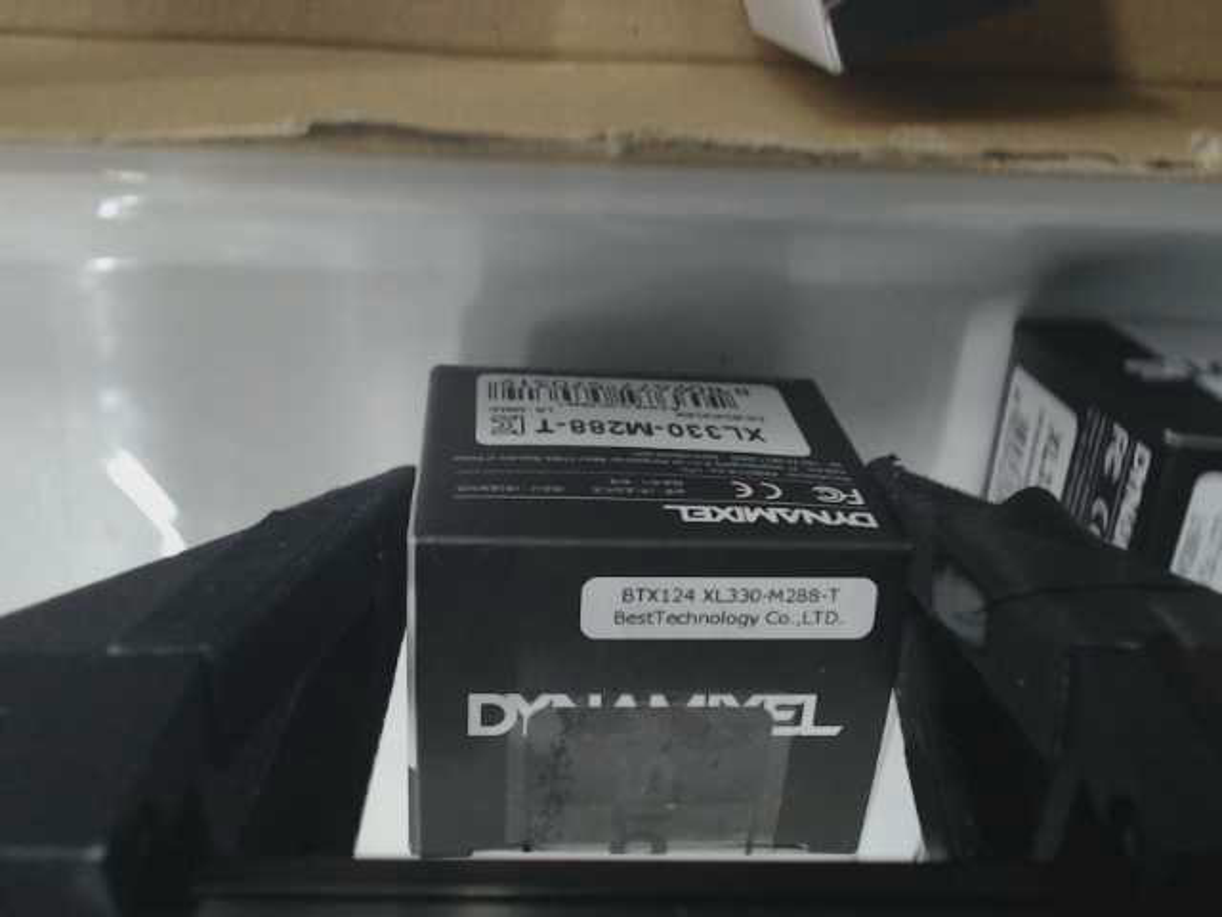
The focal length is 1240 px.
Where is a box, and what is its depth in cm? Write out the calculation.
Position in the image: (659, 562)
Edge pixels: (413, 610), (898, 623)
Size in the image = √((898 - 413)² + (623 - 610)²) = 485 px
Actual size ≈ 5.2 cm
Depth = focal length · actual size / size in the image = 1240 · 5.2 / 485 = 13.3 cm
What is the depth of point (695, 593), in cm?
13.4
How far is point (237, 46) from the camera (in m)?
0.170
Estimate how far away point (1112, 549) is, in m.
0.116
